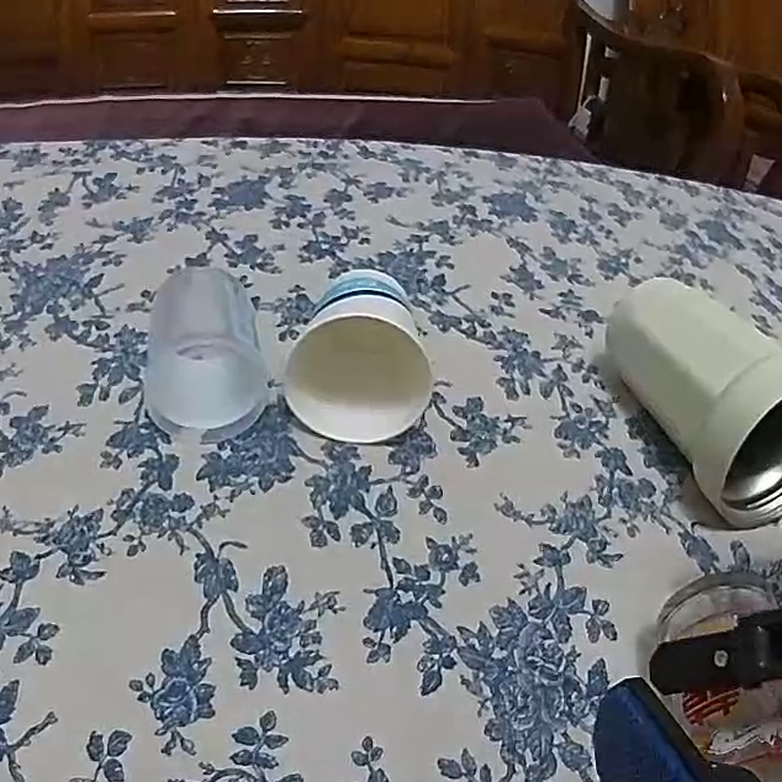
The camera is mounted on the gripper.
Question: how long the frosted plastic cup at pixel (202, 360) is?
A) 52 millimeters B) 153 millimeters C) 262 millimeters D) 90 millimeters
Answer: D) 90 millimeters

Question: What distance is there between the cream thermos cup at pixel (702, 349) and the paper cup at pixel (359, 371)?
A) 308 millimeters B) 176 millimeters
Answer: B) 176 millimeters

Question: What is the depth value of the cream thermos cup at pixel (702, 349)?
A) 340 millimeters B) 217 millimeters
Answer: A) 340 millimeters

